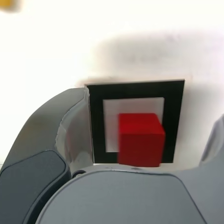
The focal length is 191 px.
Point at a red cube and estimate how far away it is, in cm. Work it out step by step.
Position in the image: (141, 138)
Edges: (118, 139), (164, 139)
Size in the image = 164 - 118 = 46 px
Actual size ≈ 4.2 cm
Distance from the camera = focal length * actual size / size in the image = 191 * 4.2 / 46 = 17.4 cm
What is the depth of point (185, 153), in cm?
22.4
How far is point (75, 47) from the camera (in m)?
0.181
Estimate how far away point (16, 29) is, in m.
0.179
